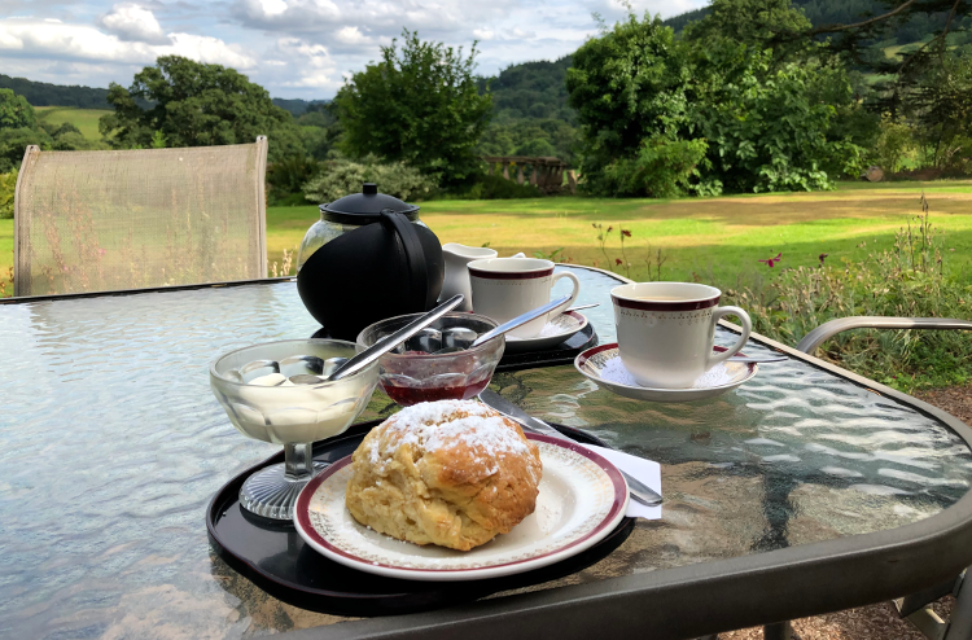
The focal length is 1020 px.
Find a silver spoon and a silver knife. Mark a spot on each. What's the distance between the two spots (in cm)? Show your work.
Silver spoon: at (382, 345), depth ≈ 62.8 cm
Silver knife: at (554, 433), depth ≈ 64.6 cm
Gap across the image ≈ 12.1 cm
Depth gap = 64.6 - 62.8 = 1.8 cm
Distance = √(gap across the image² + depth gap²) = √(12.1² + 1.8²) = 12.2 cm
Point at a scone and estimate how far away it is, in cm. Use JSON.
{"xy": [443, 476], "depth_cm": 48.4}
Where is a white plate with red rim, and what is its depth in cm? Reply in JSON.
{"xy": [525, 548], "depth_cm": 47.7}
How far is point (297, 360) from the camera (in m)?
0.627
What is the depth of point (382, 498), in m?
0.494
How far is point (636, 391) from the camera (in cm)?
72.3
